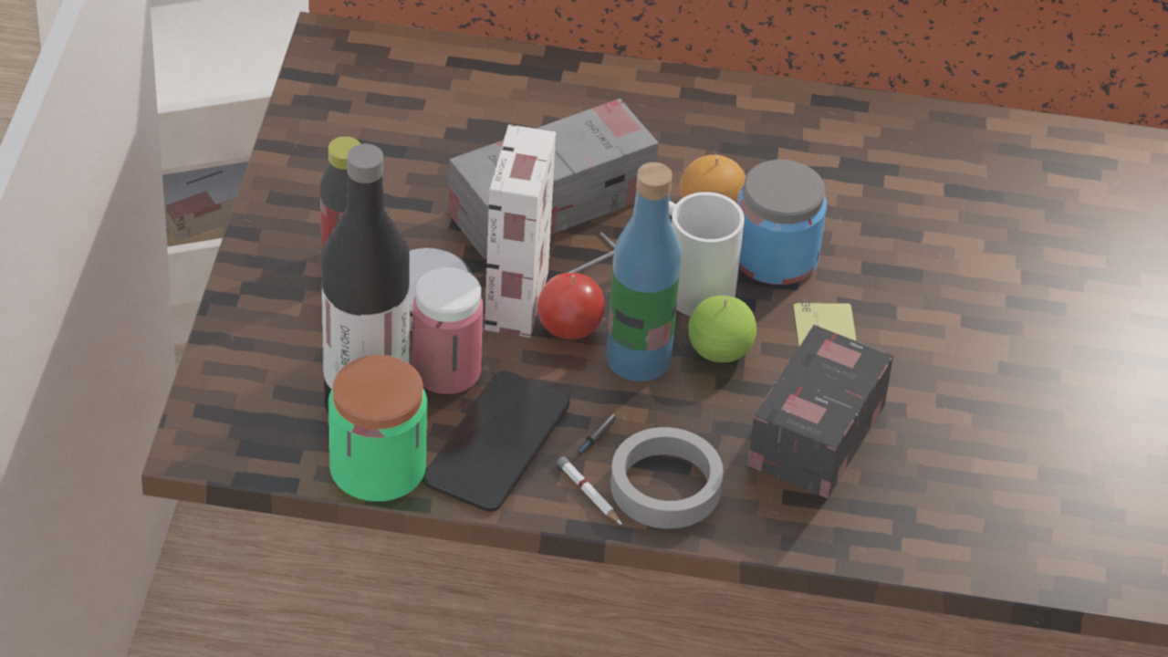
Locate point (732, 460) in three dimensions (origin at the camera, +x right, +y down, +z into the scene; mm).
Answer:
(133, 118, 2716)

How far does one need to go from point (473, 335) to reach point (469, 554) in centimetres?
97.1

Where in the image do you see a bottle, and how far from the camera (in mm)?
(364, 275), 2582 mm

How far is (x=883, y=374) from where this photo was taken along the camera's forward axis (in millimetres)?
2715

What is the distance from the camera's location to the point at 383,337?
2637 millimetres

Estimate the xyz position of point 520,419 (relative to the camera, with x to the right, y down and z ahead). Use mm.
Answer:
(-57, 82, 2728)

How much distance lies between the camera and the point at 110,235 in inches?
123.32

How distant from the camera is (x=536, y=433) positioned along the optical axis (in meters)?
2.716

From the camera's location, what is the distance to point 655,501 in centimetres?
264.6

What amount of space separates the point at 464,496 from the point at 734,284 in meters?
0.354

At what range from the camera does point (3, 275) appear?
8.977 feet

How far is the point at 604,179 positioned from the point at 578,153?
0.036 m

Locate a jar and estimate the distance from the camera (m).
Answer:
(781, 222), 2.812 m

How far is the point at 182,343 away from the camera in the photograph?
3.861m

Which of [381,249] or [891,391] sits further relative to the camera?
[891,391]

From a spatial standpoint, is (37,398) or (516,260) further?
(37,398)

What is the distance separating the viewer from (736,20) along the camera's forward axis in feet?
10.337

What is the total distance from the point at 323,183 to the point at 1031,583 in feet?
2.416

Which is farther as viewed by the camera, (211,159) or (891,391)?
(211,159)
